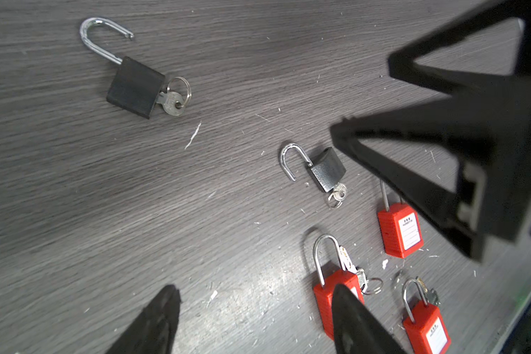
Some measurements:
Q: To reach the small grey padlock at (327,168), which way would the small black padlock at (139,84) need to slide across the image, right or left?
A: right
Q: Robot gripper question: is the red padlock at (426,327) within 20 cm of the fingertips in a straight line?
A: No
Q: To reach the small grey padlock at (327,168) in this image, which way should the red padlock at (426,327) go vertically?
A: up
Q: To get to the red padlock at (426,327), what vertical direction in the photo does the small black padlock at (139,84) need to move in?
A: down
